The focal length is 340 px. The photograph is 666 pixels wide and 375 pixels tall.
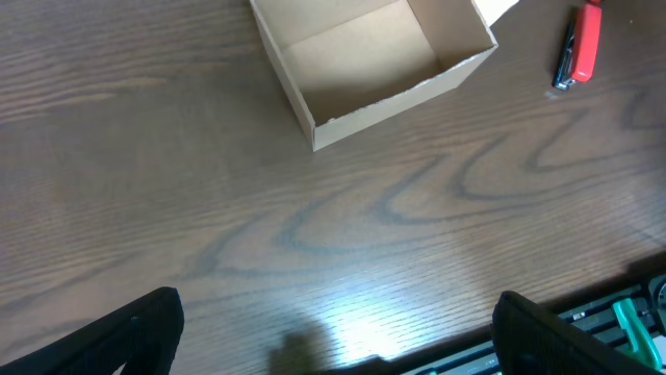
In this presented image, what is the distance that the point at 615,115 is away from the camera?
1.368 feet

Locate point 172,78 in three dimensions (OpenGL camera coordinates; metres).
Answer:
(-0.191, 0.128, -0.393)

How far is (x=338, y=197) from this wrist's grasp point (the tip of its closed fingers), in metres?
0.293

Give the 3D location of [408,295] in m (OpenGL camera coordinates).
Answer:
(0.082, -0.120, -0.379)

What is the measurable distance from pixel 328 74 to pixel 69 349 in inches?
15.05

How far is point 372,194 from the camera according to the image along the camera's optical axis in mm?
390

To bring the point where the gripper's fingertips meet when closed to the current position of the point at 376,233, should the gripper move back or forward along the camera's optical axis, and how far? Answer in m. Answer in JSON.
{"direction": "forward", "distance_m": 0.289}

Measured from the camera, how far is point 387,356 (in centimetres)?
37.0

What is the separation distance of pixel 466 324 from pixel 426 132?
0.224 meters

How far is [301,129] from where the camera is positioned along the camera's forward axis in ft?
1.291

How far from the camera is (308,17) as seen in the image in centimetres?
38.2

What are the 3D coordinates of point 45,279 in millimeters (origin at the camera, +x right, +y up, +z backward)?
(-313, -98, -360)

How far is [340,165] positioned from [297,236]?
0.314 ft

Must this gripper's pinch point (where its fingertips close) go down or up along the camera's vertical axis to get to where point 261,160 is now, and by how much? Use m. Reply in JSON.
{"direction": "up", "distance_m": 0.065}

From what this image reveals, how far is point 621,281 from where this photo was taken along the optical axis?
0.394 metres

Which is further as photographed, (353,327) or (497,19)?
(497,19)

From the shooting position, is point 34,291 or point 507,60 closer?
point 34,291

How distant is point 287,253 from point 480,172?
24.4cm

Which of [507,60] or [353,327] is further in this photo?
[507,60]

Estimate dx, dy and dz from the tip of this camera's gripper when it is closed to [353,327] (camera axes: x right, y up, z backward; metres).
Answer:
(0.021, -0.119, -0.276)

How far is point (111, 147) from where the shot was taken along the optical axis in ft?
1.247

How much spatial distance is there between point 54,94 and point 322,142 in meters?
0.314

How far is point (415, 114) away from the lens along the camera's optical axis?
404 mm

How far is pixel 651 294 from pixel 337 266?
0.351m

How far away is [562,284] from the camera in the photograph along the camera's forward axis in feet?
1.278
